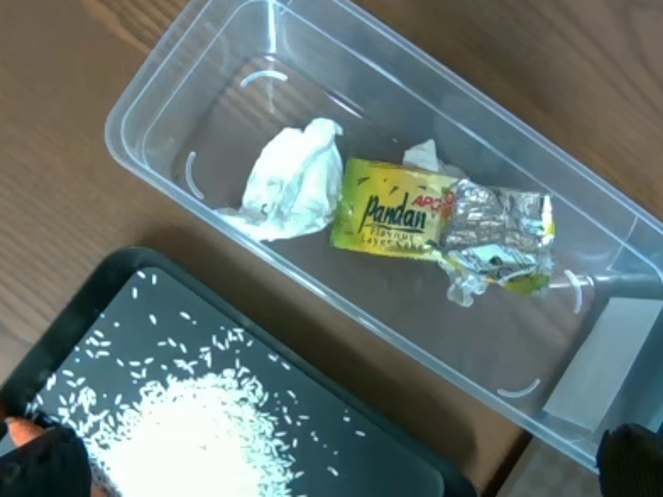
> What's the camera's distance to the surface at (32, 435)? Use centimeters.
31.8
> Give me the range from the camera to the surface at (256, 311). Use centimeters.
35.7
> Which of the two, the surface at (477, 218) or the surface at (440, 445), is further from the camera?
surface at (440, 445)
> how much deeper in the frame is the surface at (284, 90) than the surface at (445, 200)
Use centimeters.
5.0
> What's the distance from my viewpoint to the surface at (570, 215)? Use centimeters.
33.3
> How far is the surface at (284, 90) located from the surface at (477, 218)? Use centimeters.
15.7
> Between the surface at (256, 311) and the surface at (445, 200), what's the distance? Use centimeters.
13.9
